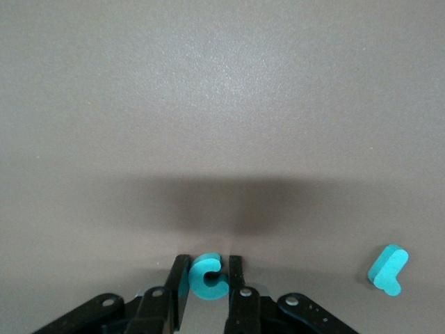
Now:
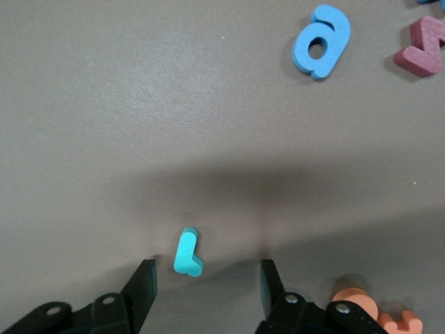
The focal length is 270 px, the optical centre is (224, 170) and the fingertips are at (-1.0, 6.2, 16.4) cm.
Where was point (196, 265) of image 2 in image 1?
[397, 284]
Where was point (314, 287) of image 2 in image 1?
out of view
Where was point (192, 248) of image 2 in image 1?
[399, 267]
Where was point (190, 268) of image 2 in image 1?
[389, 285]
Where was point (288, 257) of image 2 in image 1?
out of view
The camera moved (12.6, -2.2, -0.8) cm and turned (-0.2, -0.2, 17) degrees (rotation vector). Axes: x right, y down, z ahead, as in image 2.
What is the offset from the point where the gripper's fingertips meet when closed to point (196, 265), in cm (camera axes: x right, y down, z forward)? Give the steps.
Same point in image 1: (397, 284)
Lens distortion: small
Corrected for the turn = (397, 284) rotated by (0.2, 0.2, -17) degrees = (424, 227)
Shift in x = 424 - 196 = 228 px
Pixels from centre = 424 - 224 = 200 px
Depth = (focal length * move right - pixels from centre * move ahead) / shift = (270 * 12.6 - 200 * (-0.8)) / 228 = (3402 - (-160)) / 228 = 3562 / 228 = 15.6 cm
Right of the camera = (x - centre x) * depth / focal length = (196 - 224) * 15.6 / 270 = -1.6 cm
Down from the camera = (y - centre y) * depth / focal length = (265 - 170) * 15.6 / 270 = 5.5 cm
Offset = (right, down, depth) - fingertips = (-1.6, 5.5, 15.6) - (-1.0, 6.2, 16.4) = (-0.6, -0.7, -0.8) cm
Is that point where the fingertips would close? yes
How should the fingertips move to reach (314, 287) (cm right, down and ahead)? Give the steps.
Same point in image 1: out of view, so can't triangulate
Depth: about 16.5 cm
Right of the camera = (x - centre x) * depth / focal length = (314 - 224) * 16.5 / 270 = 5.5 cm
Down from the camera = (y - centre y) * depth / focal length = (287 - 170) * 16.5 / 270 = 7.2 cm
Offset = (right, down, depth) - fingertips = (5.5, 7.2, 16.5) - (-1.0, 6.2, 16.4) = (6.5, 1.0, 0.1) cm
Is that point where the fingertips would close? no
